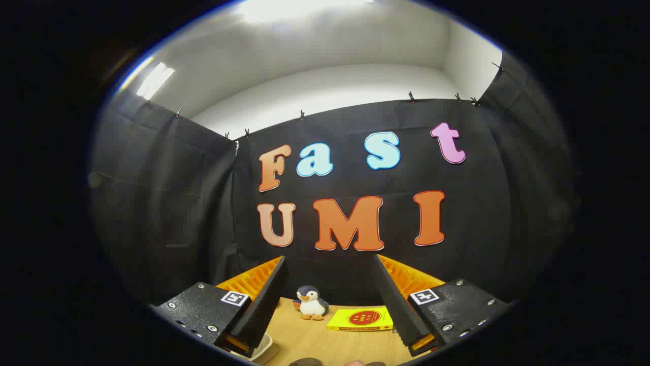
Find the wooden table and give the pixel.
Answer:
(315,340)

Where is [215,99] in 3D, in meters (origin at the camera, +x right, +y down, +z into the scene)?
(-1.572, -1.414, 1.548)

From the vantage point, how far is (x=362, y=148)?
860 millimetres

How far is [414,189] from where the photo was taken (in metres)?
0.728

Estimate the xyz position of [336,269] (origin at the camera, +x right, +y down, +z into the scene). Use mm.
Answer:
(37, 480, 786)

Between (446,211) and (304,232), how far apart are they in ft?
2.463

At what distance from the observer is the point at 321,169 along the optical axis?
92.6 cm

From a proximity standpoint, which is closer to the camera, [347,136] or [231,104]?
[347,136]

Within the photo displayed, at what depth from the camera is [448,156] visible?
69.0 cm

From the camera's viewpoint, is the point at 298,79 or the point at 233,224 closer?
the point at 233,224

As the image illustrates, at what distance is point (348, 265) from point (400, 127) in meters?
0.889

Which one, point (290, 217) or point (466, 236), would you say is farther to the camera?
point (290, 217)

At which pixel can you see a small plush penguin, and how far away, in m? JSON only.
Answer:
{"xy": [311, 303], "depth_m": 0.562}

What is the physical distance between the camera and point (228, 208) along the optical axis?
1.102 meters

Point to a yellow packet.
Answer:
(361,319)

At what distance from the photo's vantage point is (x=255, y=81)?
1.408 meters

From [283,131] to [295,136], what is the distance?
134 millimetres

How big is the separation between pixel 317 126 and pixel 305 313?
118.2 cm

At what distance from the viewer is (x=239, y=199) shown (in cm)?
113.4

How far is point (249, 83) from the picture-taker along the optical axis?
1.410m
